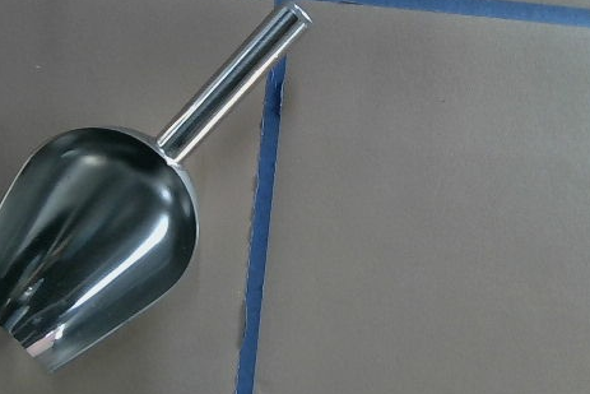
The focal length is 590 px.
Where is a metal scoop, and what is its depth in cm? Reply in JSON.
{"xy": [88, 239], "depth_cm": 30.7}
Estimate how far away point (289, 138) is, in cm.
33.5
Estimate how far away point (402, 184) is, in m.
0.338
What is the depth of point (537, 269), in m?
0.343
